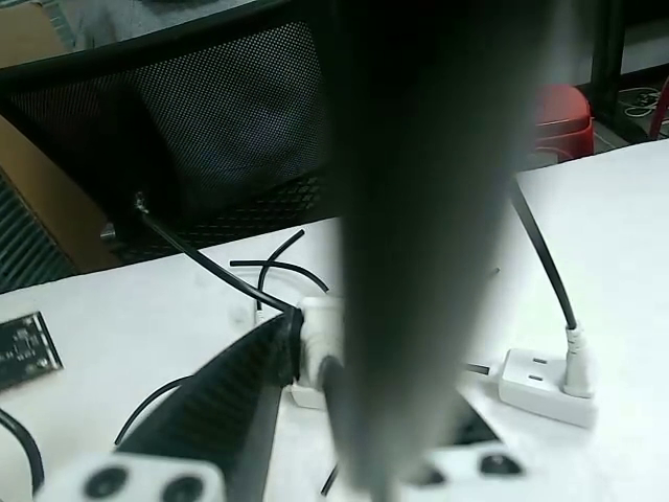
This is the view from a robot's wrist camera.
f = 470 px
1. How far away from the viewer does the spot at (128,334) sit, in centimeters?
39.5 centimeters
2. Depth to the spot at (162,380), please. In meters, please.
0.343 meters
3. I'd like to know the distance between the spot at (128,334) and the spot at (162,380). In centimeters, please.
7.4 centimeters
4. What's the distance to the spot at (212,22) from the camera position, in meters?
0.571 meters
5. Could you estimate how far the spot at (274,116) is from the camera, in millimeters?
671 millimeters
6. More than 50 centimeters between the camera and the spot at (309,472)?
nope
